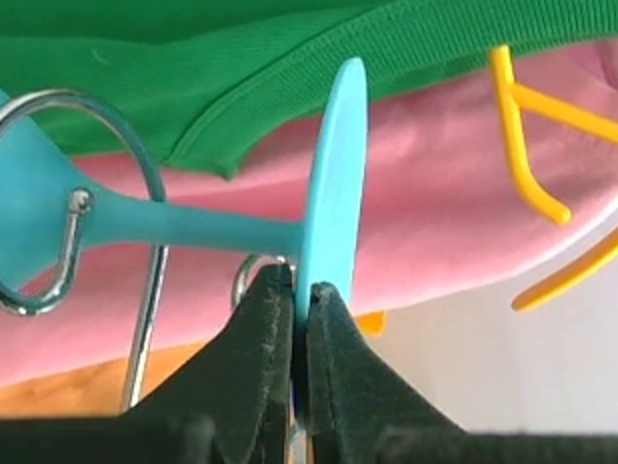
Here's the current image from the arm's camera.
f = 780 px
Pick the farther one: the point at x=549, y=411 or the point at x=67, y=13. -> The point at x=549, y=411.
If you measured from the camera, would the point at x=35, y=455 or the point at x=361, y=427 be closer? -> The point at x=35, y=455.
how far between the point at x=127, y=229 and the point at x=361, y=427
(Unit: centimetres) Round it. -> 9 centimeters.
